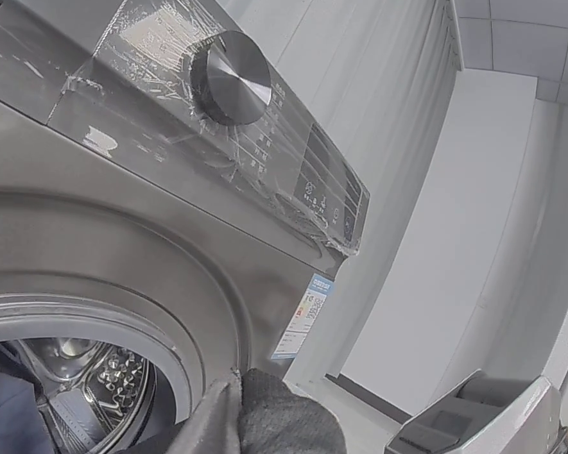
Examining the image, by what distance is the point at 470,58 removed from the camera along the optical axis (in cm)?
255.4

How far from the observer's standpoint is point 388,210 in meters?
2.117

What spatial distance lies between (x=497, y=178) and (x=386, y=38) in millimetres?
1565

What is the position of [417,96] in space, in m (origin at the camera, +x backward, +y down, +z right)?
(-1.974, -0.814, 0.866)

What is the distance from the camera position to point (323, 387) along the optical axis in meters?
2.406

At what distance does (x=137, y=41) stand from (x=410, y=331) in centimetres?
258.0

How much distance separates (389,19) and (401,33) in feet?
0.586

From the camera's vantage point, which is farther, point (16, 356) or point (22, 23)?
point (16, 356)

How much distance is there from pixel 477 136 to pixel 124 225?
9.667ft

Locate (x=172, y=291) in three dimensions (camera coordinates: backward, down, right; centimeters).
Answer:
(-23.8, 4.9, -8.2)

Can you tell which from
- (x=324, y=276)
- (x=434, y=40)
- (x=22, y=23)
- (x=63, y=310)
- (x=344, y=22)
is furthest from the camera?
(x=434, y=40)

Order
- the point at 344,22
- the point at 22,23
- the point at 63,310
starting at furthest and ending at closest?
1. the point at 344,22
2. the point at 63,310
3. the point at 22,23

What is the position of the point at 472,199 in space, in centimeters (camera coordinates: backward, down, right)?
(-240.4, -19.5, 145.4)

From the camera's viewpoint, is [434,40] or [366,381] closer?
[434,40]

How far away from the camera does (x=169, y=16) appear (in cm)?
15.4

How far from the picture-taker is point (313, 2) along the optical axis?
38.30 inches

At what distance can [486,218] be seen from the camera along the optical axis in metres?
2.332

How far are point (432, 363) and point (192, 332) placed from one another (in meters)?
2.447

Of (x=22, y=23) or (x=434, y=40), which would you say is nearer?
(x=22, y=23)

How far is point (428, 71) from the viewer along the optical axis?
204.8 cm

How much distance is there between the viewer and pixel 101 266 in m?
0.187

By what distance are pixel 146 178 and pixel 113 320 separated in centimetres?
9.9

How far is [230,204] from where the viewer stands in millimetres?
236
